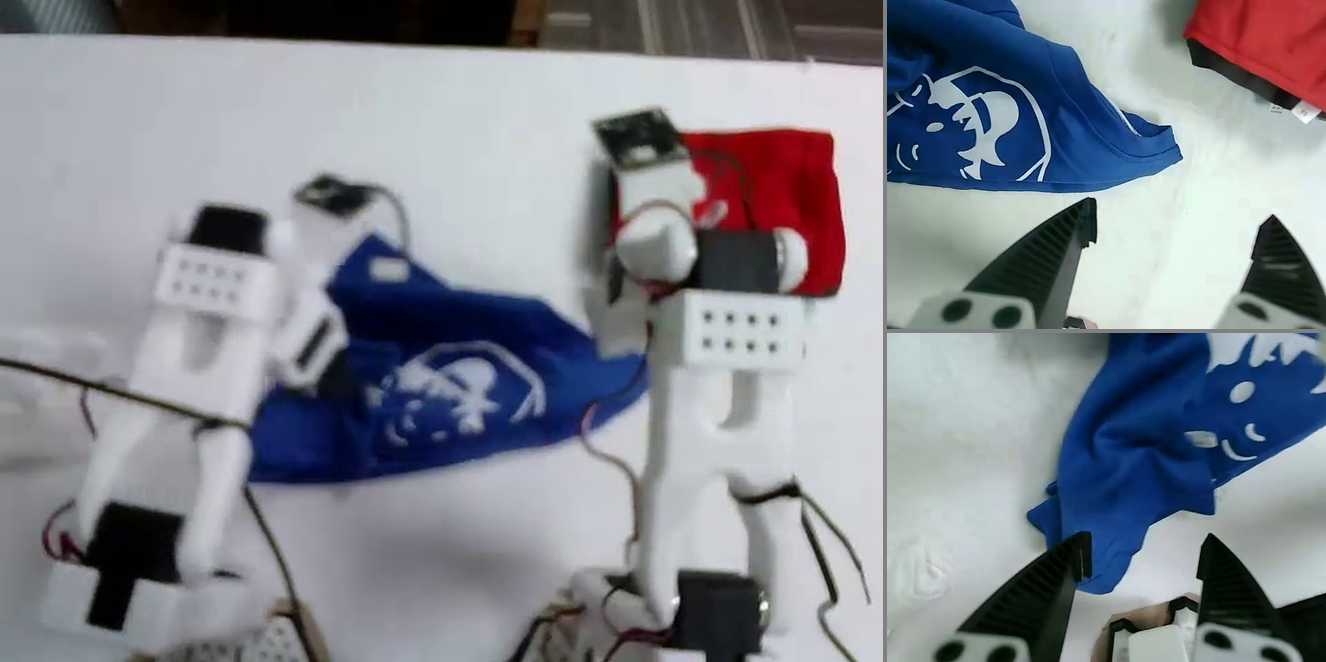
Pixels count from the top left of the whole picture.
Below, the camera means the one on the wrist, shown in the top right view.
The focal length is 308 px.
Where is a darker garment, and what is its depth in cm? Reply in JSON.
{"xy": [1229, 72], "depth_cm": 19.7}
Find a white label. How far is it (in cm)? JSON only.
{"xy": [1302, 110], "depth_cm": 20.3}
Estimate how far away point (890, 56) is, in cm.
21.0
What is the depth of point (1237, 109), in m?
0.245
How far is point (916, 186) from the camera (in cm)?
24.9
